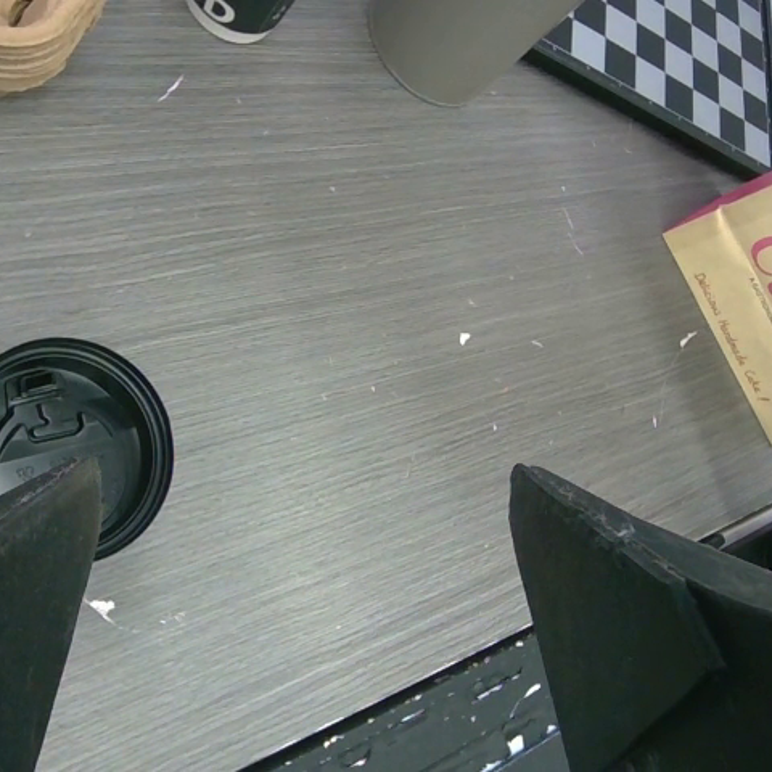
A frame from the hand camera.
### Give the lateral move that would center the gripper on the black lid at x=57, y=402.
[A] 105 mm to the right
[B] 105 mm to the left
[B]

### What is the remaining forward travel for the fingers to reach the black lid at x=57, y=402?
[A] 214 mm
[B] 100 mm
[B]

